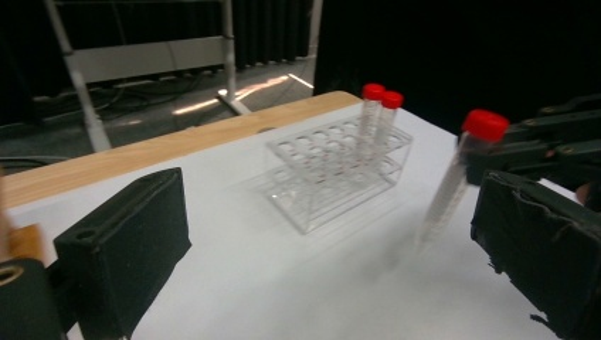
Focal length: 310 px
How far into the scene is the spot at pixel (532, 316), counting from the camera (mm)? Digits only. 268
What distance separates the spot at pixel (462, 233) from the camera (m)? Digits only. 0.345
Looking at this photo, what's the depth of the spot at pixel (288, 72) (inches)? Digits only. 93.5
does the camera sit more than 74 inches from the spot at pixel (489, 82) no
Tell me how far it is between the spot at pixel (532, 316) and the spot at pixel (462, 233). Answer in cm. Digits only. 9.9
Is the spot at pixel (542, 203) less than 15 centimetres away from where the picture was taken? yes
